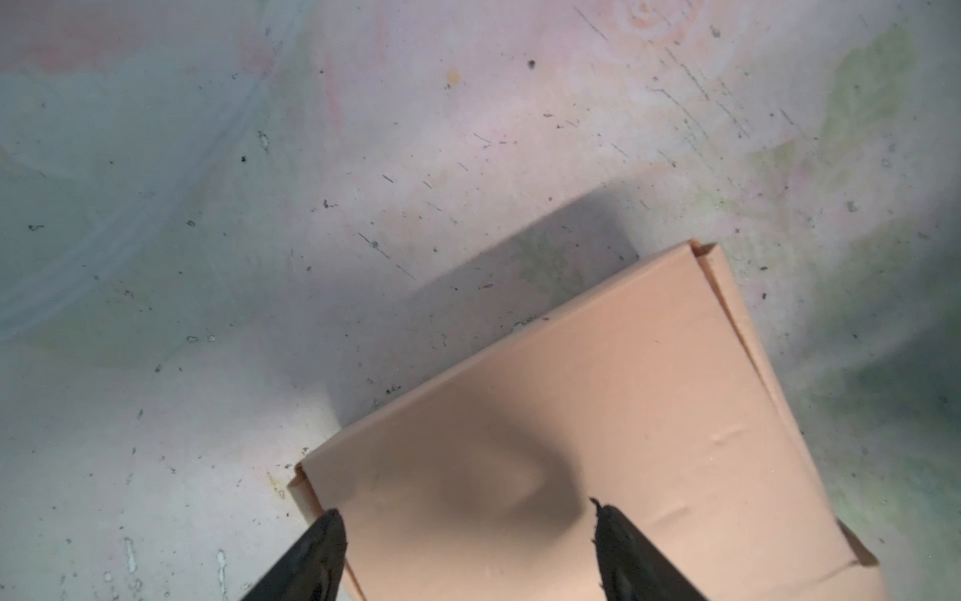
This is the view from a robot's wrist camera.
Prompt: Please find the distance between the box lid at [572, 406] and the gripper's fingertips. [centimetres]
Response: Around 4.1 cm

